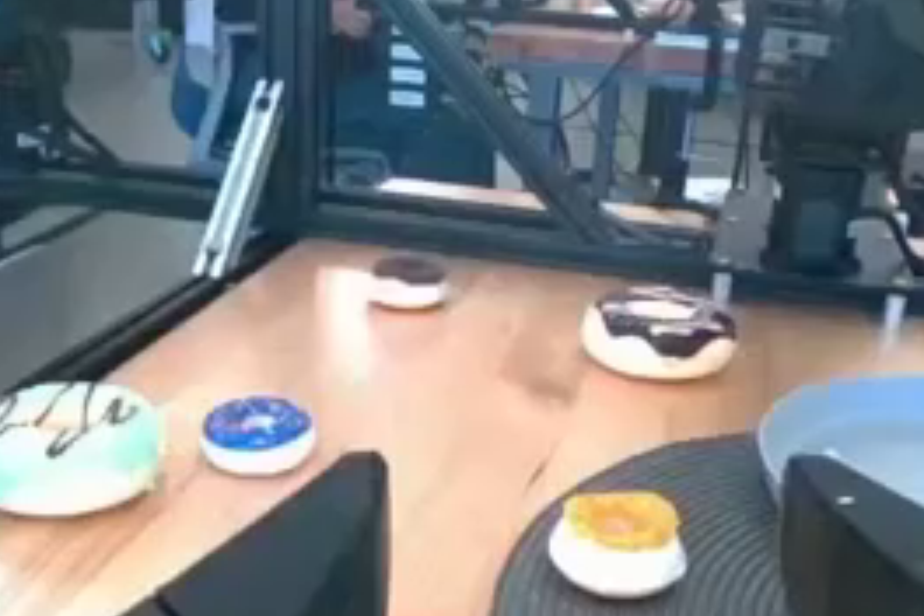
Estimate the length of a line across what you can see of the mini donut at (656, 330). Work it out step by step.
Real size ≈ 8.6 cm
Edges: (582, 334), (736, 334)
Size in pixels = 736 - 582 = 154 px
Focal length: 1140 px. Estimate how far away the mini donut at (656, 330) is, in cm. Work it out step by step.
Depth = focal length × real size / size in pixels = 1140 × 8.6 / 154 = 63.7 cm
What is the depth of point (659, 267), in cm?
75.2
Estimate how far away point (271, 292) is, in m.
0.697
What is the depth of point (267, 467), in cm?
48.4
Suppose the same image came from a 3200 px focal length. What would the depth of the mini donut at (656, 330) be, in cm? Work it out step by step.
Depth = focal length × real size / size in pixels = 3200 × 8.6 / 154 = 178.7 cm
